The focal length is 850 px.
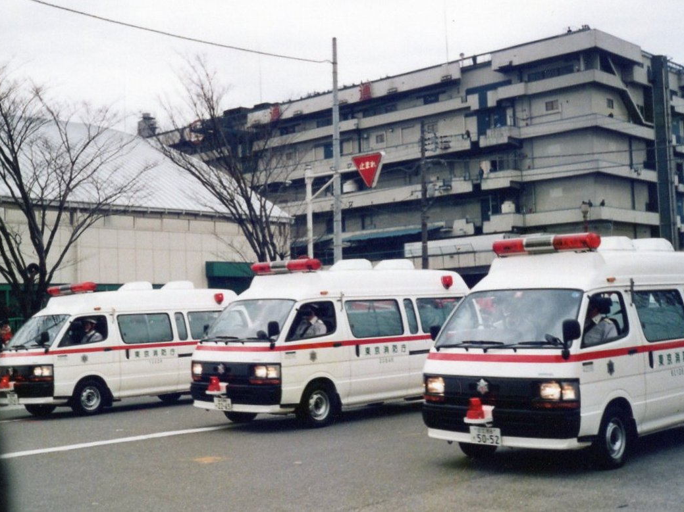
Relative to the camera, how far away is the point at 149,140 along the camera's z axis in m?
36.4

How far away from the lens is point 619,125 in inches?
2087

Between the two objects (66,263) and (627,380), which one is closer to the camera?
(627,380)

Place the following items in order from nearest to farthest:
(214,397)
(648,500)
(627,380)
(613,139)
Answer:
1. (648,500)
2. (627,380)
3. (214,397)
4. (613,139)

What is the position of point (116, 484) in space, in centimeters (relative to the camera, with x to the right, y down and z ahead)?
(-239, 242, 900)

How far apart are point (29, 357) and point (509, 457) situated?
10011 mm

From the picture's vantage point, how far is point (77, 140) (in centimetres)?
2949

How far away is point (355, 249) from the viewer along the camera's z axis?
62.5m

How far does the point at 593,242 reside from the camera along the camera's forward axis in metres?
9.40

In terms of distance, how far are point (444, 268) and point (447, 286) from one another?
38.7 metres

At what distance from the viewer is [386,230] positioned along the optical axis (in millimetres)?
59958

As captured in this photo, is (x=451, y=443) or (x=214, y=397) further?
(x=214, y=397)

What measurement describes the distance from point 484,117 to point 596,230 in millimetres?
10597

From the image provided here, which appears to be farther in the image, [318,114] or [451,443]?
[318,114]

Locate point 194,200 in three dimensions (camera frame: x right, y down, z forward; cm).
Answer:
(-638, -242, 3680)

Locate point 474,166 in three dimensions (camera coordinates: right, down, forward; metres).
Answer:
(8.85, -5.96, 56.53)

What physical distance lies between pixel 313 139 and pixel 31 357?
49.7 m

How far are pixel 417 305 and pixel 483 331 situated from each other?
5.51 metres

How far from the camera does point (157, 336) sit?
57.2 ft

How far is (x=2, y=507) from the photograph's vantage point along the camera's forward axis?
270 centimetres

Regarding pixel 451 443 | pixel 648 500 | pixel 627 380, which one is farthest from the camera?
pixel 451 443

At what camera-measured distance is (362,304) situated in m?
14.0

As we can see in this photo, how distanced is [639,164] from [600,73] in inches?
295
